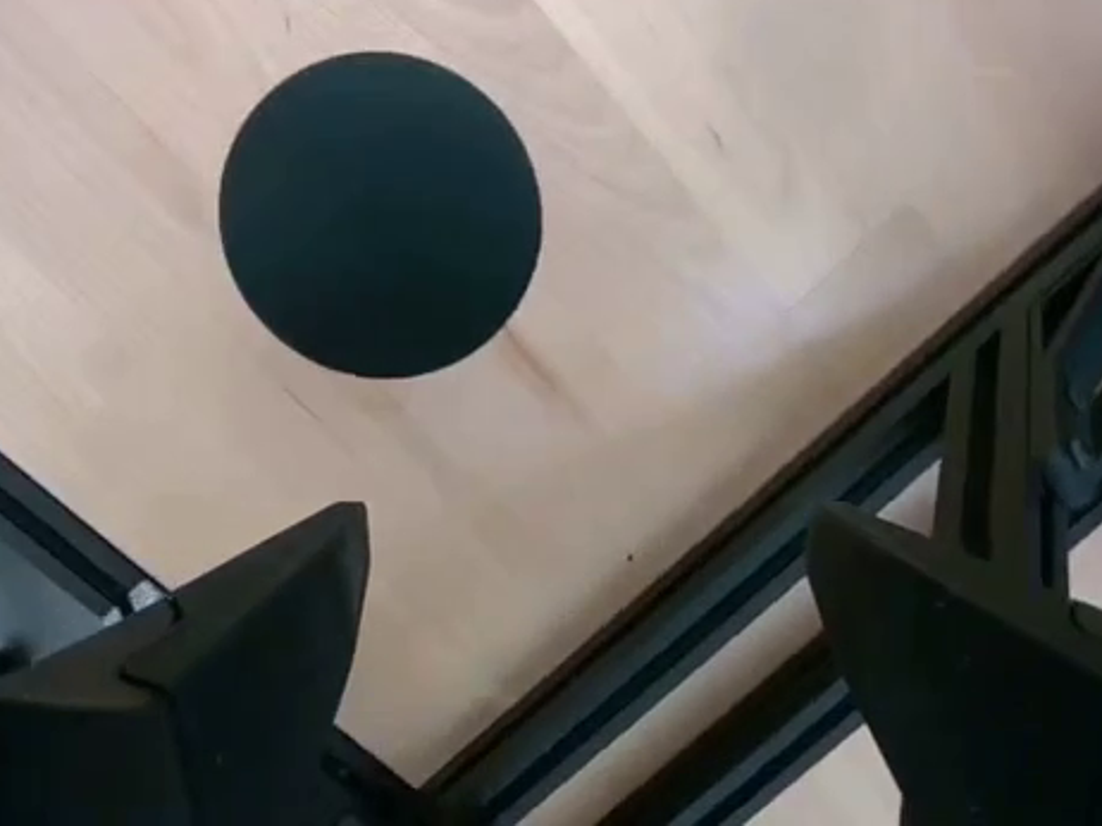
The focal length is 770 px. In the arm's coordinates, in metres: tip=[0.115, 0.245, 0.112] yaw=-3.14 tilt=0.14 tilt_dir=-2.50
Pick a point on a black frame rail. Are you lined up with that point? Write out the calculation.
Black frame rail: pixel (719, 583)
Going straight down, the gripper lands at: (505, 352)
Gap right in the picture ~ 0.063 m
Gap up in the picture ~ -0.068 m
Picture right, in the arm's axes = (cos(yaw), sin(yaw)) = (cos(-3.14), sin(-3.14)) = (-1.000, -0.002)
Picture up, in the arm's axes = (-sin(yaw), cos(yaw)) = (0.002, -1.000)
Move = gap right * picture right + gap up * picture up = 0.063 * (-1.000, -0.002) + (-0.068) * (0.002, -1.000) = (-0.063, 0.068) m
Goal = tip + move = (0.115, 0.245) + (-0.063, 0.068) = (0.052, 0.313) m
Distance to move = sqrt((-0.063)**2 + 0.068**2) = 0.093 m
Lined up (within 0.02 m)? 0.093 >= 0.02, so no
